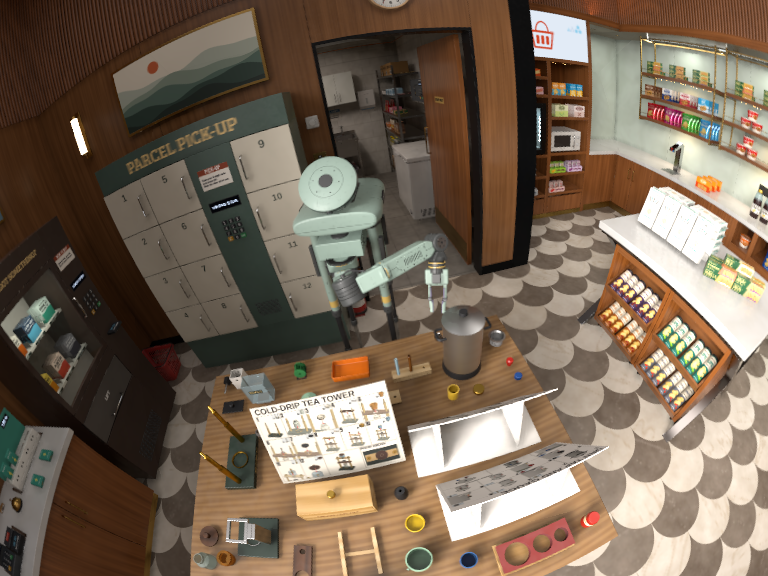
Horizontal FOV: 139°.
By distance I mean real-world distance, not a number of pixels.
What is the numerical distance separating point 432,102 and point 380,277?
2.519 meters

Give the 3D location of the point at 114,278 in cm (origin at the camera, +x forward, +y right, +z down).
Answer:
(221.1, -251.0, -8.8)

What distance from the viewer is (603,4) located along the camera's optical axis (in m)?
1.992

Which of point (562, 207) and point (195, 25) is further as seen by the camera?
point (562, 207)

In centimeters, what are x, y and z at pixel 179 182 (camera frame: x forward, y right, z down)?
(153.8, -121.0, -62.4)

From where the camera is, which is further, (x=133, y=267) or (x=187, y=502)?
(x=133, y=267)

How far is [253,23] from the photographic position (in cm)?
138.8

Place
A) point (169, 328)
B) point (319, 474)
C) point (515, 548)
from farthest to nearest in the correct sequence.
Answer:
point (169, 328)
point (319, 474)
point (515, 548)

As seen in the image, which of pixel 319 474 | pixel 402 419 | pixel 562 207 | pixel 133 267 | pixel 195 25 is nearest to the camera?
pixel 319 474

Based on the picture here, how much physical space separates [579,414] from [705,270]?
121.0cm

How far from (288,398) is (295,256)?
3.428 ft

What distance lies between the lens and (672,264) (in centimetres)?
133.6

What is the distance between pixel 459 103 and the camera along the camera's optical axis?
2152 millimetres

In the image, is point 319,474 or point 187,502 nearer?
point 319,474

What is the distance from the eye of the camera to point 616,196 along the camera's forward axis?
3498 mm

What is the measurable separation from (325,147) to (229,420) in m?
1.776

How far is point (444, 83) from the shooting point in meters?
2.290

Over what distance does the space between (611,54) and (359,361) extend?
5.334m

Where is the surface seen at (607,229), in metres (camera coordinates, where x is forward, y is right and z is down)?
(1.759, 1.514, -0.396)

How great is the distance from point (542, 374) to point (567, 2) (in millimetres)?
3810

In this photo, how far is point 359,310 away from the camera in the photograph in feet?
8.833

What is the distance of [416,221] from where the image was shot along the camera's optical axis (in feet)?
13.097

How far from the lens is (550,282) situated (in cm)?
267.3
